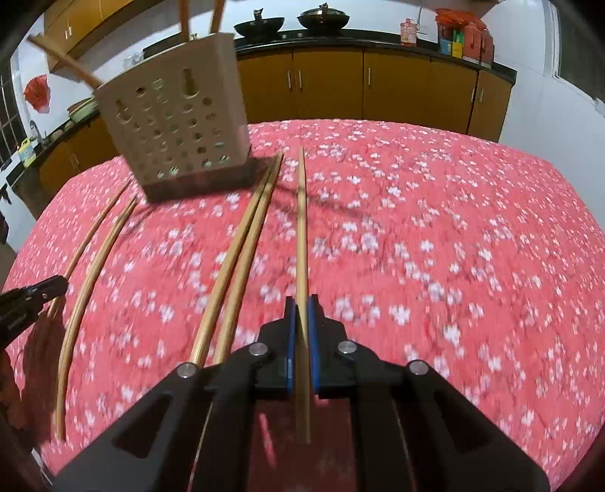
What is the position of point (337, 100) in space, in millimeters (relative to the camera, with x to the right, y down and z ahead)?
(201, -824, 1109)

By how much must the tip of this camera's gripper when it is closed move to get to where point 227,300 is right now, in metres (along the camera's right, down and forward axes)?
(-0.047, -0.004, 0.006)

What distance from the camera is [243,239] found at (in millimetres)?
164

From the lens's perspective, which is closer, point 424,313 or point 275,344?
point 275,344

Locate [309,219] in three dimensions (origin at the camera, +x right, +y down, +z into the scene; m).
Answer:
(0.006, -0.021, 0.175)

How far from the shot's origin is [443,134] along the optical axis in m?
0.286

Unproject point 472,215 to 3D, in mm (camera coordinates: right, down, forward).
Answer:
(156, -29, 169)

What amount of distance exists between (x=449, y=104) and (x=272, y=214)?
61.50 inches

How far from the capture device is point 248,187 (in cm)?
20.8

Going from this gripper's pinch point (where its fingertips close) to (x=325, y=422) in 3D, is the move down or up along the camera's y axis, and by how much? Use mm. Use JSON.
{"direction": "down", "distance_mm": 48}

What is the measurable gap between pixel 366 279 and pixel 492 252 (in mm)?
115

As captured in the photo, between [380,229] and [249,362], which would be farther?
[380,229]

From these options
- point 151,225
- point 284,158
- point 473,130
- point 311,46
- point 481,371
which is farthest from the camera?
point 473,130

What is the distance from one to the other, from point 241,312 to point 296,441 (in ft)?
0.260

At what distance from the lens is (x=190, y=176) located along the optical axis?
196 millimetres

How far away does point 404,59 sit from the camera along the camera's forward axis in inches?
34.52

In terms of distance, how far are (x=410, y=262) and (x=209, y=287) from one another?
0.440ft

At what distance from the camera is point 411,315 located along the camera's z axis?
12.0 cm

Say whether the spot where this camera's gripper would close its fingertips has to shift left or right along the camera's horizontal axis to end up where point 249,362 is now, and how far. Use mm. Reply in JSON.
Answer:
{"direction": "left", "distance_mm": 18}

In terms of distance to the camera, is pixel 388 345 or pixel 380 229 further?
pixel 380 229

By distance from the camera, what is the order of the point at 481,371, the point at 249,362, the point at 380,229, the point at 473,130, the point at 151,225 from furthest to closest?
1. the point at 473,130
2. the point at 151,225
3. the point at 380,229
4. the point at 481,371
5. the point at 249,362

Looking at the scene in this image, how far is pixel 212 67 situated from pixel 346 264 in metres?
0.169

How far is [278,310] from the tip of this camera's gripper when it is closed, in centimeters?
1.4

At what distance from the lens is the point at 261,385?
0.062 m

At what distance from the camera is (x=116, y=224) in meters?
0.192

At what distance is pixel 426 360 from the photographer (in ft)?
0.335

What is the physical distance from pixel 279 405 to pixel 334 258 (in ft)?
0.313
